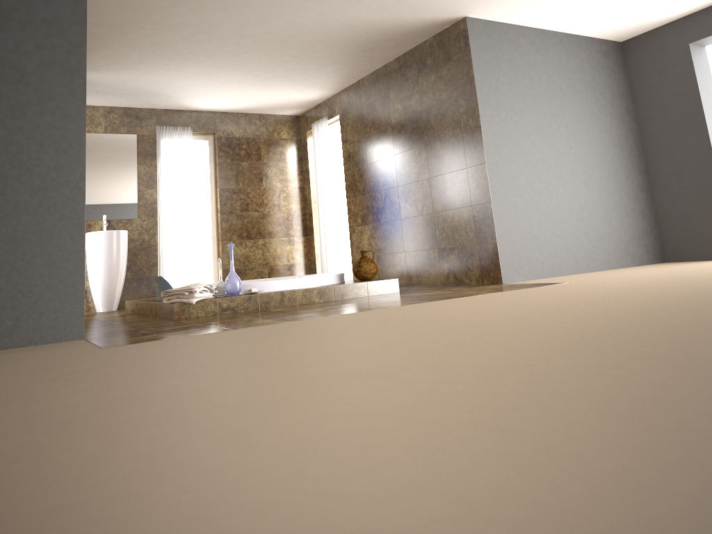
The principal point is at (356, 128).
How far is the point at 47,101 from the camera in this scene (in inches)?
147

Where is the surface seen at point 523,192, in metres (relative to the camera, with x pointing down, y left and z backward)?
(0.60, -1.56, -5.60)

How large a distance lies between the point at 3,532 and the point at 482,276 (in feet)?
16.4

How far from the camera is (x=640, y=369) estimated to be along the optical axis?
1402mm

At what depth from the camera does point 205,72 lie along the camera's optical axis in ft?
22.0

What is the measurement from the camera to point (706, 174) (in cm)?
606

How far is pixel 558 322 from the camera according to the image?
2.37m

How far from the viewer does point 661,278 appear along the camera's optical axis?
4.20m

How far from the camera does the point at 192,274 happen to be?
25.1 ft

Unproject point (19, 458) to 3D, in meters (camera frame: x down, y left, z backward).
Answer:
(0.62, 0.63, -1.13)

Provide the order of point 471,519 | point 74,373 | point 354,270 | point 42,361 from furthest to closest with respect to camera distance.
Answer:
point 354,270, point 42,361, point 74,373, point 471,519

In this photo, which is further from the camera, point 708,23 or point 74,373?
point 708,23

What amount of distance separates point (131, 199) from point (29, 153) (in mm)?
4019

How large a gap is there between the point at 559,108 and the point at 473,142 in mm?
1155

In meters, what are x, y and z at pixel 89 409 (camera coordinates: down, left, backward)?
(0.71, 0.68, -1.52)

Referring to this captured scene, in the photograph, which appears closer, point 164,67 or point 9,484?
point 9,484

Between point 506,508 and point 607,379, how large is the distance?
28.7 inches

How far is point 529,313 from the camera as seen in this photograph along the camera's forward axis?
2756 mm

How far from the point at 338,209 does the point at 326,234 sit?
62 cm

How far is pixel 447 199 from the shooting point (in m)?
5.92

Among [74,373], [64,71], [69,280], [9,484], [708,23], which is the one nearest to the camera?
[9,484]

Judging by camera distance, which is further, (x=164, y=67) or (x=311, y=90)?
(x=311, y=90)

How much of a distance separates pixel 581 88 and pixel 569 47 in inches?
18.1
